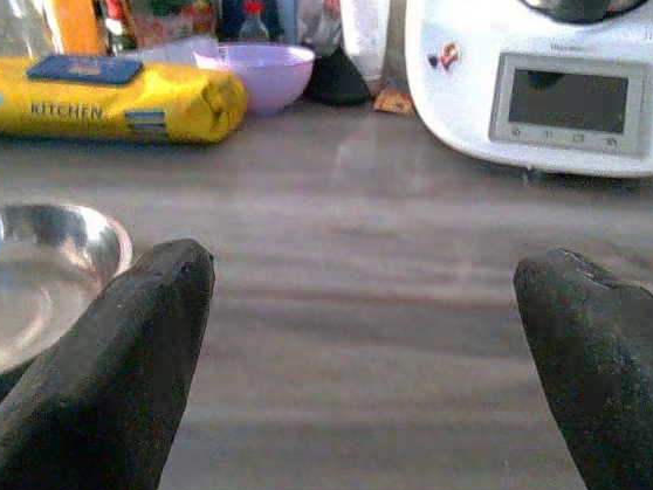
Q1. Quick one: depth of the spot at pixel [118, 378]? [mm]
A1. I'd estimate 61 mm.

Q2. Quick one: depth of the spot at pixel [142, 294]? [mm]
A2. I'd estimate 72 mm.

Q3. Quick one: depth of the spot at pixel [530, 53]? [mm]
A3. I'd estimate 408 mm.

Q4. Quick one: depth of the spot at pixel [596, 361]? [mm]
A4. I'd estimate 72 mm.

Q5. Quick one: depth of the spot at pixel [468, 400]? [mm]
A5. I'd estimate 204 mm.

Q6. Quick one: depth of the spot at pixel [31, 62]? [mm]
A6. I'd estimate 450 mm.

